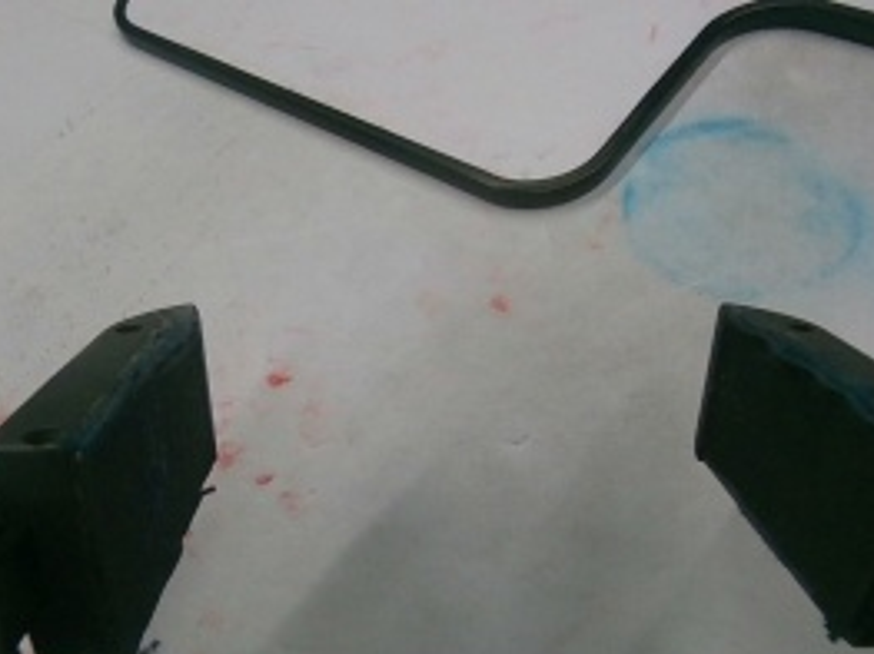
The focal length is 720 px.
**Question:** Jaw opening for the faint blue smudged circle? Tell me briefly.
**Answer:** Best guess: 0.046m.

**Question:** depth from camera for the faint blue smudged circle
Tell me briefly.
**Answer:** About 0.142m.

